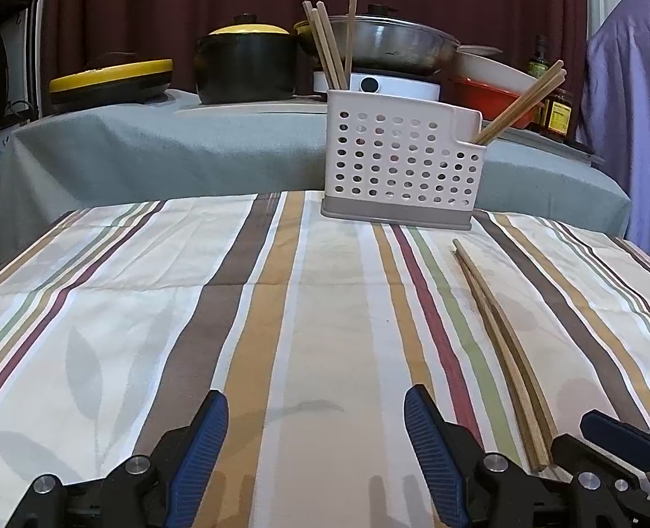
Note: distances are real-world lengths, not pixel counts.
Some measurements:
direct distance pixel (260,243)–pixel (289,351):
0.155 meters.
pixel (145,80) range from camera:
0.573 meters.
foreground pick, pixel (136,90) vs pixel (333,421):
Pixel (333,421).
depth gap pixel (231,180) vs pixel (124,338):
0.327 meters.
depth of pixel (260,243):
0.329 meters.
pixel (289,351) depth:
0.198 meters.
